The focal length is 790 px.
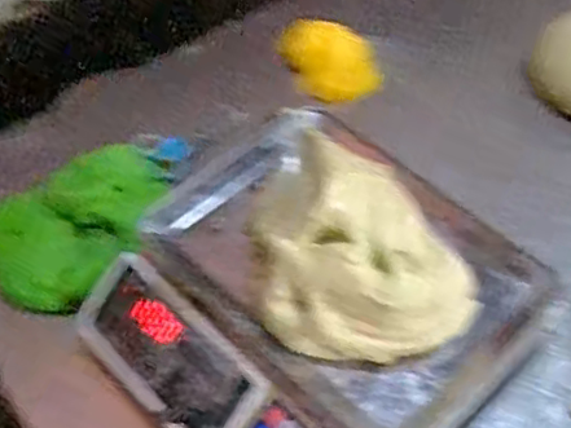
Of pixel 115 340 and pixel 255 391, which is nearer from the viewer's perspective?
pixel 255 391

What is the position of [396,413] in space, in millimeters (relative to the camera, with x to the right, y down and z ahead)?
(88, 157, 617)

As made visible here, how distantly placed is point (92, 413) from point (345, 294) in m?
0.27

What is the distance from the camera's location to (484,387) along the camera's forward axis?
671mm

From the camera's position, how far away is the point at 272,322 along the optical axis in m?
0.64

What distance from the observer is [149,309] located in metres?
0.69

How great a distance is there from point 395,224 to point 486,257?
3.91 inches

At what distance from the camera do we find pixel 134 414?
70.7 cm

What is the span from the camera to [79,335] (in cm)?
73.9

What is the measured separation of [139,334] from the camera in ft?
2.31

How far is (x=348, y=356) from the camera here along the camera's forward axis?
0.63 meters

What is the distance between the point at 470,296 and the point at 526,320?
0.184 feet

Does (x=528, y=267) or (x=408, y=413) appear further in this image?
(x=528, y=267)

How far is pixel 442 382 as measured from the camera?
0.62 meters

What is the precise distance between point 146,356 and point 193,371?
5.0 centimetres

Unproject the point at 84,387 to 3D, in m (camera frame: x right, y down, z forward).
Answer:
(-0.185, 0.161, 0.741)

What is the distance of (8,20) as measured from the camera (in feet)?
4.08

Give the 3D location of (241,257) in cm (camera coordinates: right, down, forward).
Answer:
(-3.7, 3.7, 67.3)

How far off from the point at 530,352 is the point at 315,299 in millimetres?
223

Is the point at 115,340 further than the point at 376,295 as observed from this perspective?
Yes

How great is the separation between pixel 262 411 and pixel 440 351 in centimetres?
15.3
